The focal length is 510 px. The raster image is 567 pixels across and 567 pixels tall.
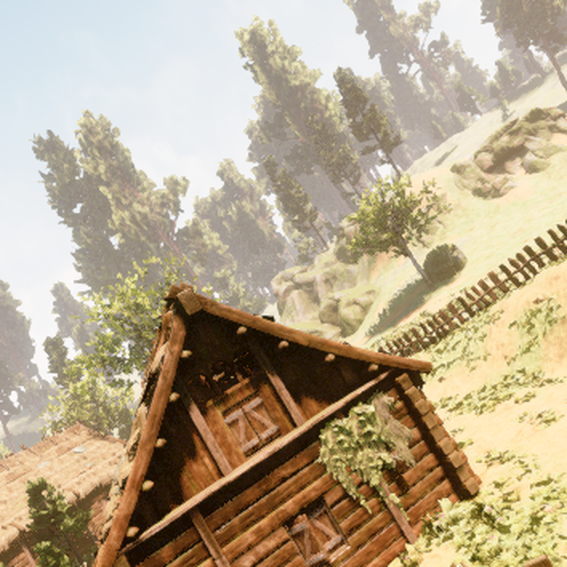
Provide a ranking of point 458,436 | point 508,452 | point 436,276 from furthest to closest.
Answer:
point 436,276, point 458,436, point 508,452

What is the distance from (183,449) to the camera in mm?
11363

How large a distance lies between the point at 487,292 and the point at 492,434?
10342 millimetres

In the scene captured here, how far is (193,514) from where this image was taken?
1061cm

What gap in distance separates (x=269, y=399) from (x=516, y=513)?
583 centimetres

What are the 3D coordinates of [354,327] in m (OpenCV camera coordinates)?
(7.50, 4.84, 54.34)

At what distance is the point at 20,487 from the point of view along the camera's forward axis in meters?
31.6

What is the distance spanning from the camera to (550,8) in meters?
75.6

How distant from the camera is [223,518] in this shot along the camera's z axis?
35.6 feet

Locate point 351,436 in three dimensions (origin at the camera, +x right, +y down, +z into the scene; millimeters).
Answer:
(1622, 3699, 12146)

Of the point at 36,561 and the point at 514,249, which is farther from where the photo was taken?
the point at 514,249

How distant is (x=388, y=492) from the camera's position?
12000mm

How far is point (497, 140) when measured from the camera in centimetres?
5625

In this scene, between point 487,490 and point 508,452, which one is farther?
point 508,452

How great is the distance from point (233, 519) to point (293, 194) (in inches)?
2690

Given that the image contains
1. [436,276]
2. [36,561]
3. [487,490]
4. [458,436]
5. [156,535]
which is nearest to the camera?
[156,535]

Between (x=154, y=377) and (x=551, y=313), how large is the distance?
1501 centimetres

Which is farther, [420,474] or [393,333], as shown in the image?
[393,333]

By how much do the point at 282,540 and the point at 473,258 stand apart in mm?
37909

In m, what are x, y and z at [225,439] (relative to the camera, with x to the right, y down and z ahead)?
(-1.36, 3.66, 11.69)

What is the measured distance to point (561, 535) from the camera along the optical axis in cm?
920

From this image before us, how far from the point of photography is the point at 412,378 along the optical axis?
13198mm

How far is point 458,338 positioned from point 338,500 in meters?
14.8
